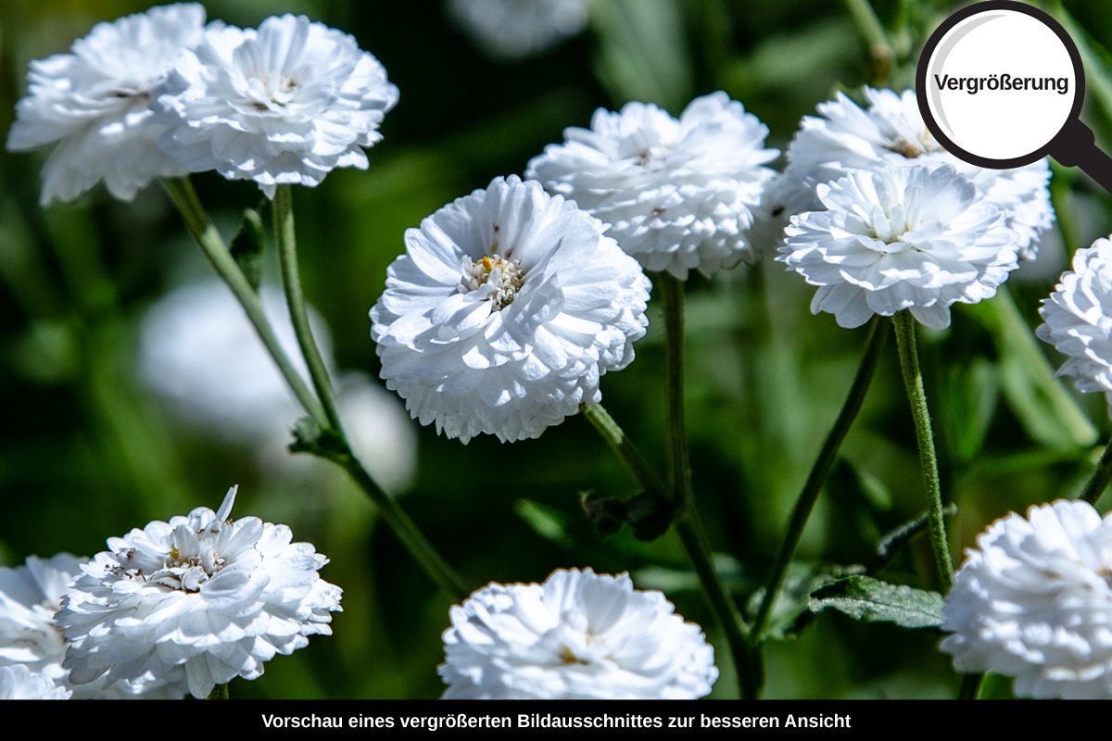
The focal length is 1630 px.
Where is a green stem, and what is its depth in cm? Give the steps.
Pixel: (319, 375)
Opposite edges: (183, 179), (456, 599)
Apparent span = √((456 − 183)² + (599 − 179)²) = 501 px
Actual span ≈ 3.2 cm
Depth = focal length × actual span / apparent span = 1630 × 3.2 / 501 = 10.4 cm
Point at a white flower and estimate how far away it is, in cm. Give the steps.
Pixel: (195, 601)
Opposite edges: (61, 625), (337, 588)
Apparent span = √((337 − 61)² + (625 − 588)²) = 278 px
Actual span ≈ 1.5 cm
Depth = focal length × actual span / apparent span = 1630 × 1.5 / 278 = 8.8 cm
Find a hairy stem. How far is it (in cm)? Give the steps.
Pixel: (688, 496)
Opposite edges: (661, 276), (747, 699)
Apparent span = √((747 − 661)² + (699 − 276)²) = 432 px
Actual span ≈ 2.6 cm
Depth = focal length × actual span / apparent span = 1630 × 2.6 / 432 = 9.8 cm
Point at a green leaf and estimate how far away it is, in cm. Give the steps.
Pixel: (1030, 378)
Opposite edges: (988, 300), (1071, 446)
Apparent span = √((1071 − 988)² + (446 − 300)²) = 168 px
Actual span ≈ 1.3 cm
Depth = focal length × actual span / apparent span = 1630 × 1.3 / 168 = 12.6 cm
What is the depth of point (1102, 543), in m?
0.08
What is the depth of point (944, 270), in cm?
9.0
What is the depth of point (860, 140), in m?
0.10
